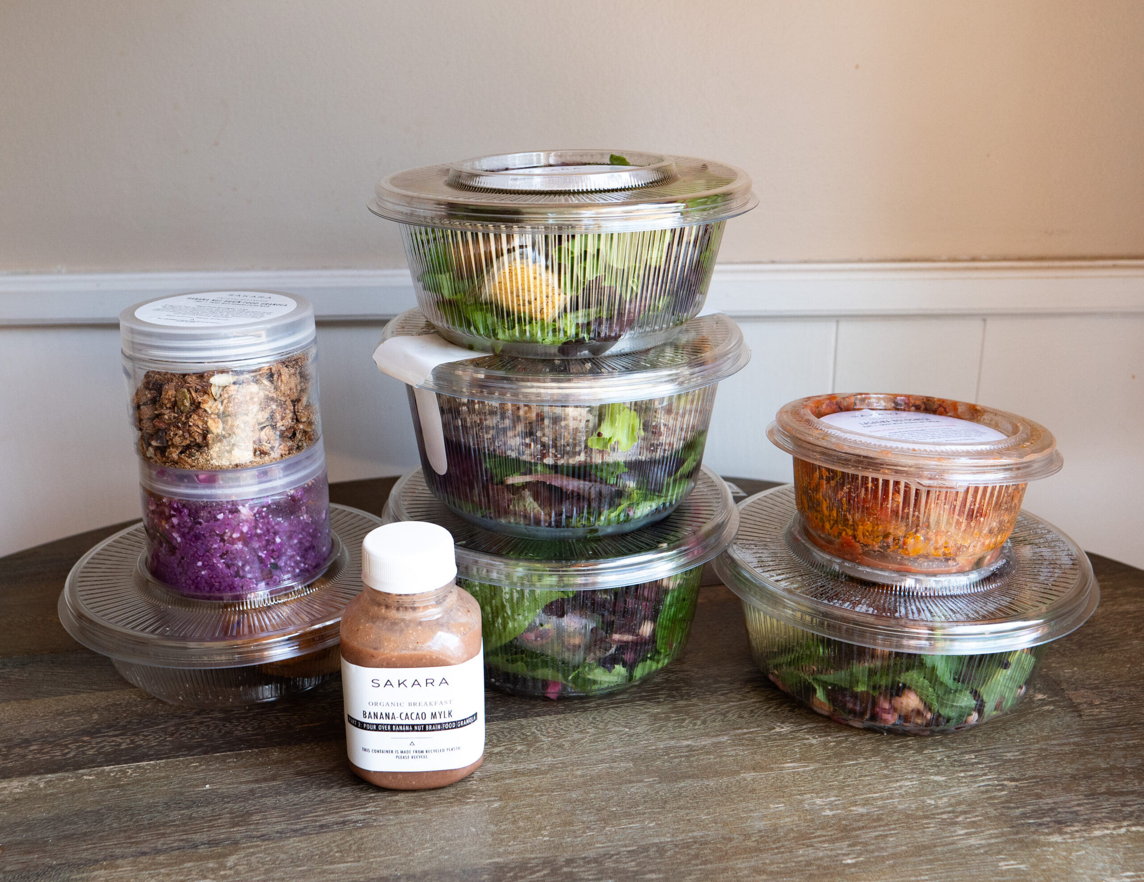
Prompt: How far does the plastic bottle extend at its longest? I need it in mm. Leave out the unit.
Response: 111

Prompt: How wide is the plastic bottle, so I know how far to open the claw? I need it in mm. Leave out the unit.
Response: 58

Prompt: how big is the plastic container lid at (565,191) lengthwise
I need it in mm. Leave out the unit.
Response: 170

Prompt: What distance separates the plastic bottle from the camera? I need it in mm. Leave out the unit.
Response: 560

